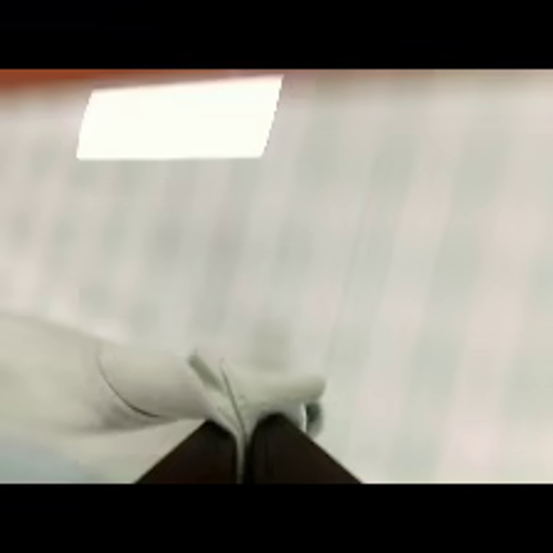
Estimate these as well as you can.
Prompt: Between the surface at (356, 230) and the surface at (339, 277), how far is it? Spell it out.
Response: five centimetres

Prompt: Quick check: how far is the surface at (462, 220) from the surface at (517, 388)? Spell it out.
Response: fourteen centimetres

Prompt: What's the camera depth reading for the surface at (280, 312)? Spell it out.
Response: fifty-three centimetres

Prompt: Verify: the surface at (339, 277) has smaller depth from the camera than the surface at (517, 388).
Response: no

